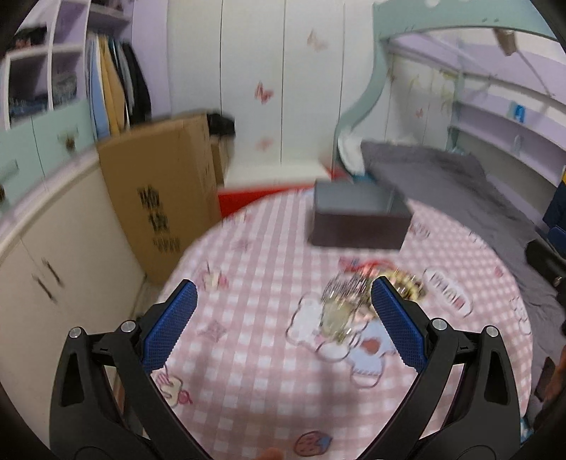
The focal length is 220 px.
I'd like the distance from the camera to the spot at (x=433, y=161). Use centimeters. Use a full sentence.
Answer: The spot at (x=433, y=161) is at a depth of 116.2 cm.
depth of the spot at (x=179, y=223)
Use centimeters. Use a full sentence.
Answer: In camera coordinates, the spot at (x=179, y=223) has a depth of 85.2 cm.
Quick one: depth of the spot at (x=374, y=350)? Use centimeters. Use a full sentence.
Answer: The depth of the spot at (x=374, y=350) is 17.9 cm.
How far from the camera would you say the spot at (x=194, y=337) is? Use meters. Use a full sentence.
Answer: Looking through the camera, the spot at (x=194, y=337) is about 0.192 m away.
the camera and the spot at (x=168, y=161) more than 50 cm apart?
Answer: yes
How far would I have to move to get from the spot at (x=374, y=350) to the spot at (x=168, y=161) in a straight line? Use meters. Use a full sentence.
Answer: The straight-line distance between the spot at (x=374, y=350) and the spot at (x=168, y=161) is 0.803 m.
